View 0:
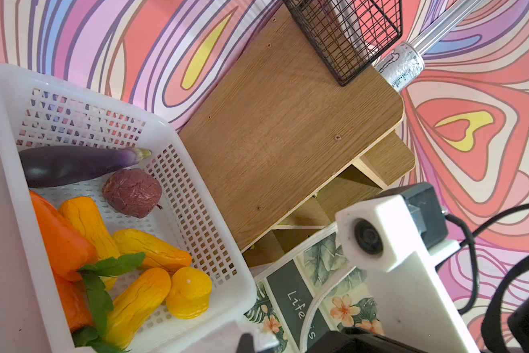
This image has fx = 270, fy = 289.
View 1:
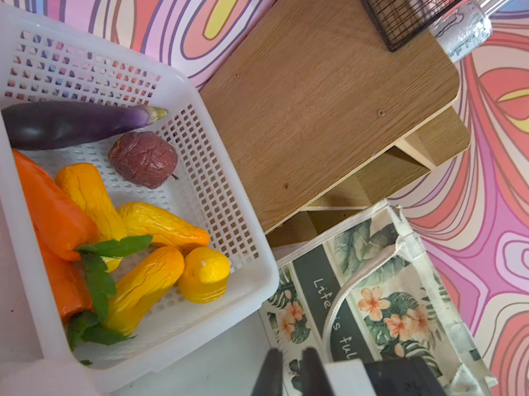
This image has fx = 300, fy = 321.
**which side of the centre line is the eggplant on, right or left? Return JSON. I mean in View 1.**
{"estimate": "left"}

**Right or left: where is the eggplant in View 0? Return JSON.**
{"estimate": "left"}

